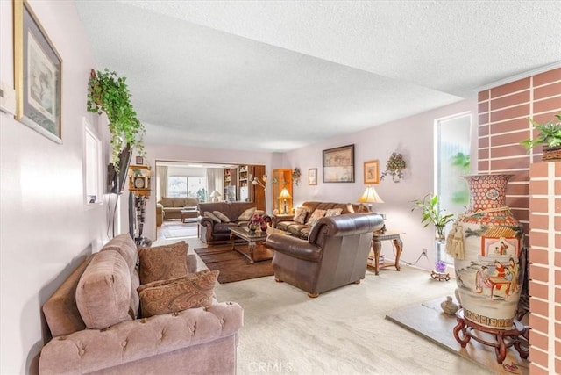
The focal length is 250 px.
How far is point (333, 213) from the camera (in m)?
4.92
